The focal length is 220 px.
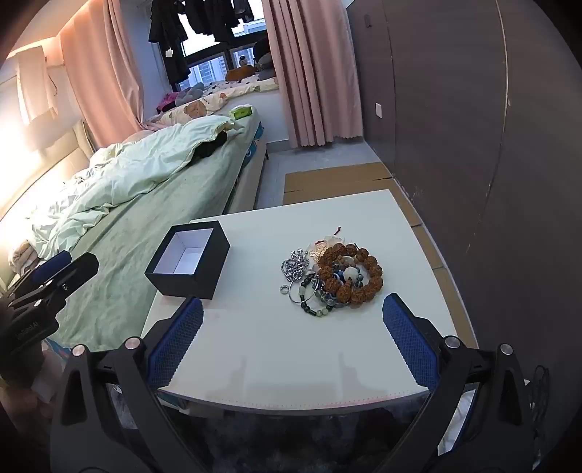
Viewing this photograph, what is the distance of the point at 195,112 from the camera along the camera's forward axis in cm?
160.1

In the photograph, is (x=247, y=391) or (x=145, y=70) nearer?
(x=247, y=391)

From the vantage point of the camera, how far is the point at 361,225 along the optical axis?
1.208ft

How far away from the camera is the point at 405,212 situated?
3.333 ft

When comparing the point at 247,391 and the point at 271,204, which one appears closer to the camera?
the point at 247,391

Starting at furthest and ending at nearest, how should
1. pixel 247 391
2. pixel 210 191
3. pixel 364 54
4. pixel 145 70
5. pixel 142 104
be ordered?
1. pixel 145 70
2. pixel 142 104
3. pixel 364 54
4. pixel 210 191
5. pixel 247 391

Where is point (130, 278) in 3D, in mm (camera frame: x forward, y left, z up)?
(384, 346, -96)

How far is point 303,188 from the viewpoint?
1352 mm

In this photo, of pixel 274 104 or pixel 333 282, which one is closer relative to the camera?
pixel 333 282

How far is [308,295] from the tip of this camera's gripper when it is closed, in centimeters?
17.2

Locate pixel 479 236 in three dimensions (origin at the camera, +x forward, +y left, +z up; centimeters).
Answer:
(51.5, -58.8, -0.9)

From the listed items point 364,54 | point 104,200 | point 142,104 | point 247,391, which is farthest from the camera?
point 142,104

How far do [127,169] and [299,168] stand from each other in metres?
1.14

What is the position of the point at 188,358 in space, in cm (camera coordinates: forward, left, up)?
(24.2, 13.8, -16.7)

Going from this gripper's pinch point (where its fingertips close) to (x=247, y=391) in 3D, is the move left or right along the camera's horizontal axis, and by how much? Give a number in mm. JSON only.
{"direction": "left", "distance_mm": 51}

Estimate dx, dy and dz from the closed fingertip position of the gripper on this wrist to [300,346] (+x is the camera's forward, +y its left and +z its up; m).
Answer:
(0.110, -0.009, -0.097)

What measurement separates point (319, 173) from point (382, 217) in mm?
1149

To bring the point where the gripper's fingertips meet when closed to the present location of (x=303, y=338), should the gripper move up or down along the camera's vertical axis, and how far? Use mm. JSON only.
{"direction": "down", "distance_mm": 89}

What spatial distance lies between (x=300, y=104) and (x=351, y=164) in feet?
1.97

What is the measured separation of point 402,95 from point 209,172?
951 millimetres

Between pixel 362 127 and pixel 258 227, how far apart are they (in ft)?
5.32

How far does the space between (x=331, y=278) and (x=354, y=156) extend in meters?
1.50

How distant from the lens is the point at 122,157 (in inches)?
40.03

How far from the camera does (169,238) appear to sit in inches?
14.47

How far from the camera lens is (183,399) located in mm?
207

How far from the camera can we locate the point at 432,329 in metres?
0.07

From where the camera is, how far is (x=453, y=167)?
2.010 ft
